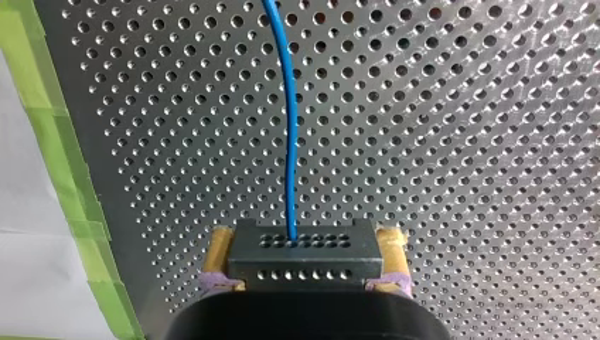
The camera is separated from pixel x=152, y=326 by 21.2 in.
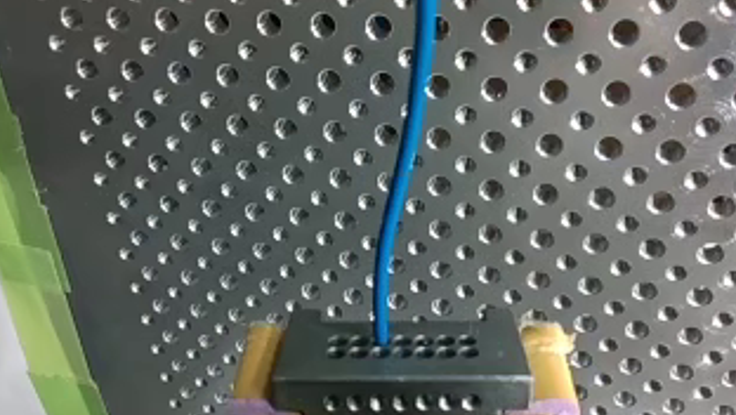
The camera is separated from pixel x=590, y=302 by 11.1 in.
